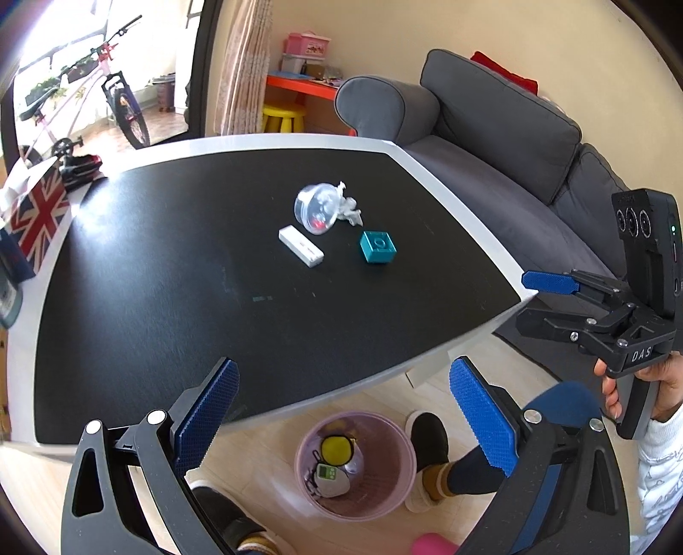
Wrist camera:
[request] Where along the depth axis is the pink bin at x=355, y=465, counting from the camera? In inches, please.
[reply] 20.3
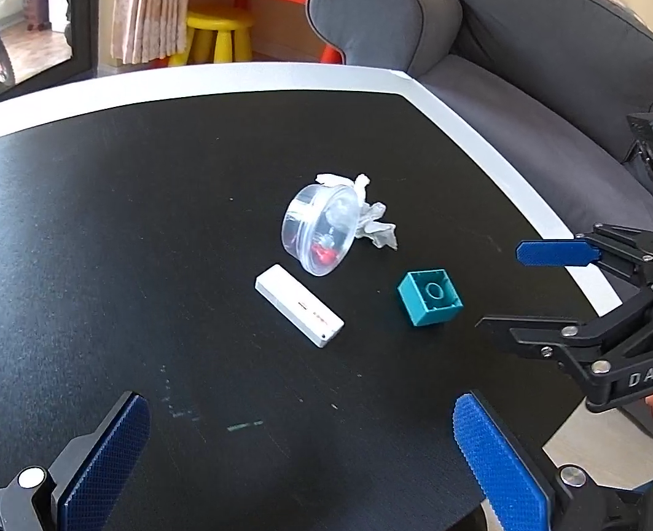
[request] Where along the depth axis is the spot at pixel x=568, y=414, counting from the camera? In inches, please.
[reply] 9.3
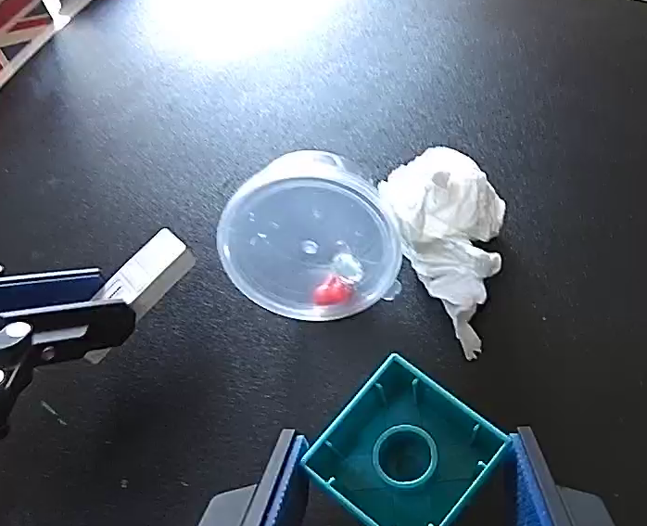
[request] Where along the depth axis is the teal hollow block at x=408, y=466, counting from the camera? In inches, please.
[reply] 4.2
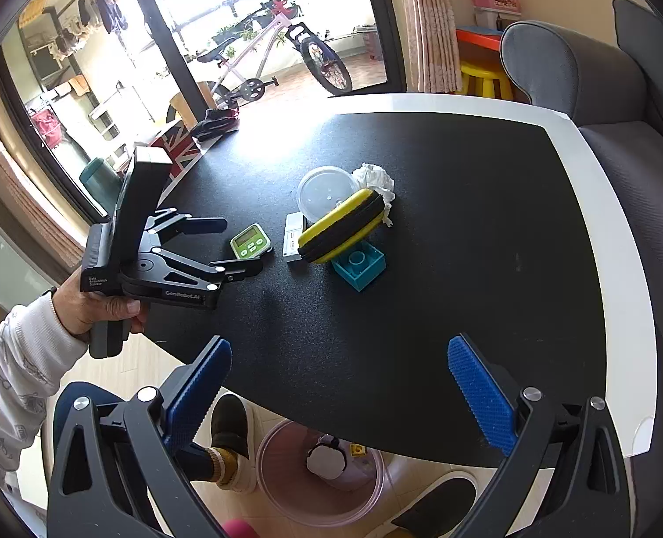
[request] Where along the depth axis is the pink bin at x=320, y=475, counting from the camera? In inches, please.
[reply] 18.1
